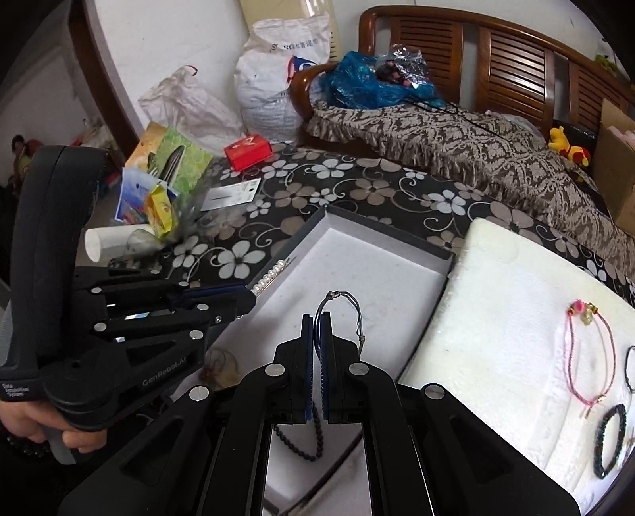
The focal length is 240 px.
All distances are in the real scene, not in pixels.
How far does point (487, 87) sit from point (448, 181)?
2.972 feet

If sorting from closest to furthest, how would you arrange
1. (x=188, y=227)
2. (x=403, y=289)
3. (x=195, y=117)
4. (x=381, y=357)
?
(x=381, y=357) < (x=403, y=289) < (x=188, y=227) < (x=195, y=117)

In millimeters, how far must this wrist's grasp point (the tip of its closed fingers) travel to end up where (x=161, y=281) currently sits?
108

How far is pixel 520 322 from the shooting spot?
118 millimetres

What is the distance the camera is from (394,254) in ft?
0.924

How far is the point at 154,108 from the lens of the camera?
77.6 cm

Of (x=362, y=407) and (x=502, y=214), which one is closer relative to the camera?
(x=362, y=407)

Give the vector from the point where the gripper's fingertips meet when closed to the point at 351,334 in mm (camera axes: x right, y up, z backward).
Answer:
(32, -34, -106)

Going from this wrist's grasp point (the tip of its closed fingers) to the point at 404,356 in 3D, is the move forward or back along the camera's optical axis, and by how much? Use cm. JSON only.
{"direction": "forward", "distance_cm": 7.9}

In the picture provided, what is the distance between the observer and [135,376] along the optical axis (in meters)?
0.064

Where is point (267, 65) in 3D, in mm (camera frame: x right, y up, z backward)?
(-201, 800, -736)

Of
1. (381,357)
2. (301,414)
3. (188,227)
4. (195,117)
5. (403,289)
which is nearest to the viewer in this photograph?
(301,414)

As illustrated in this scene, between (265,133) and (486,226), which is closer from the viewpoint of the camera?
(486,226)

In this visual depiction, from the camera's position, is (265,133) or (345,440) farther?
(265,133)

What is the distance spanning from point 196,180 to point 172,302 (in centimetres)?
27.8

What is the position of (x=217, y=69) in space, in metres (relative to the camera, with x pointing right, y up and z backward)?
(-0.519, 1.001, -0.892)

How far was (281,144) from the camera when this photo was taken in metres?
0.524

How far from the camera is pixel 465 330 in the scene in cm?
12.8

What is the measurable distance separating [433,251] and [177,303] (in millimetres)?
238

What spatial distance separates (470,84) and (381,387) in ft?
4.424

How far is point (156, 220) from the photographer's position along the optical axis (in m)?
0.327

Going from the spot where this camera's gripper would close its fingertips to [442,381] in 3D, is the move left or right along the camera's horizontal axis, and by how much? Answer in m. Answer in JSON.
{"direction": "right", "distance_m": 0.070}

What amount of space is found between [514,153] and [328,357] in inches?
34.79

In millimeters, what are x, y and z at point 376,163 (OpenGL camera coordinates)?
(107, 179, -408)

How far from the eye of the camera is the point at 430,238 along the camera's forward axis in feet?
0.957

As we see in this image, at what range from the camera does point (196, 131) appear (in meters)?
0.939

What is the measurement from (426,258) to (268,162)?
1.259 ft
